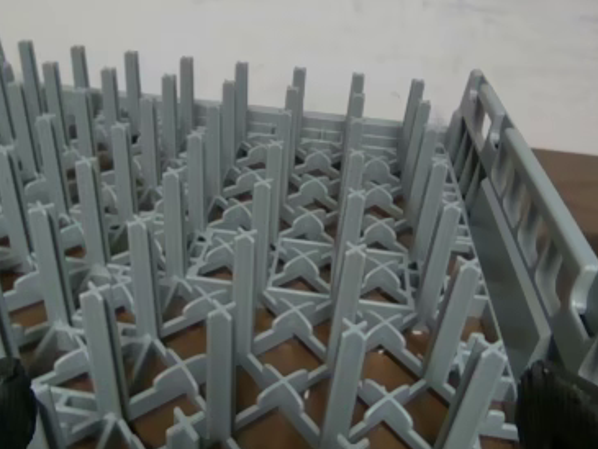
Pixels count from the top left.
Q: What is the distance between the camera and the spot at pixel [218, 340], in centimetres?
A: 21.8cm.
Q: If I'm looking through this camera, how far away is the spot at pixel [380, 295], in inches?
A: 14.5in.
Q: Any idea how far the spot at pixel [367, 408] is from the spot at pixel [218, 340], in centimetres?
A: 10.6cm.
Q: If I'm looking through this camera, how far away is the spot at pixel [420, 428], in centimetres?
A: 27.7cm.
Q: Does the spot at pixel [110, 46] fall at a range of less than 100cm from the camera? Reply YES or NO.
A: YES.
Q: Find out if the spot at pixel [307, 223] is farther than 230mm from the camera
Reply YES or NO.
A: YES.
